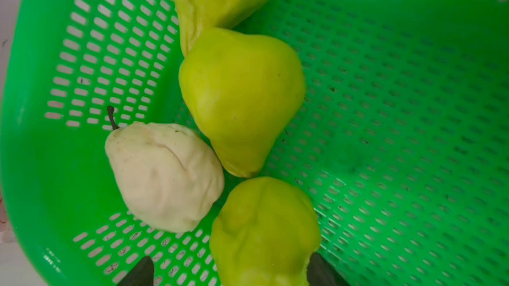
1. What's the left-right, up-down, front-back correction to get the jaws on the cream pear located at [164, 177]?
[A] 0.039 m right, then 0.020 m up, then 0.040 m forward
[B] 0.039 m left, then 0.020 m up, then 0.040 m forward
[B] 0.039 m left, then 0.020 m up, then 0.040 m forward
2. What's the left-right, up-down, front-back correction to get the jaws on the green basket located at [34, 162]?
[A] 0.124 m right, then 0.024 m up, then 0.049 m forward
[B] 0.124 m left, then 0.024 m up, then 0.049 m forward
[C] 0.124 m right, then 0.024 m down, then 0.049 m forward
[D] 0.124 m left, then 0.024 m down, then 0.049 m forward
[B] 0.124 m left, then 0.024 m up, then 0.049 m forward
3. Which way should the end effector shift to line up with the green pear located at [264, 244], left or right?
[A] right
[B] left
[A] right
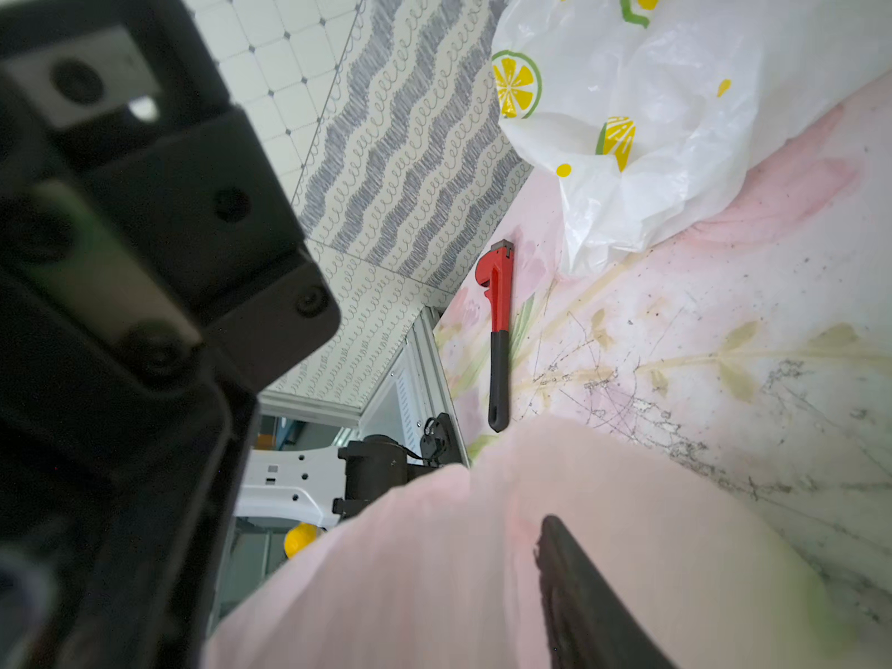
4. What's the left-right, up-down, front-back correction to get the jaws on the lemon-print bag located at [638, 115]?
[A] 0.154 m left, then 0.095 m down, then 0.281 m forward
[B] 0.154 m right, then 0.095 m up, then 0.281 m forward
[C] 0.154 m left, then 0.095 m up, then 0.281 m forward
[D] 0.154 m right, then 0.095 m down, then 0.281 m forward
[B] 0.154 m right, then 0.095 m up, then 0.281 m forward
5. Which way should the end effector shift to line up with the red wrench located at [499, 324], left or right?
[A] right
[B] left
[A] right
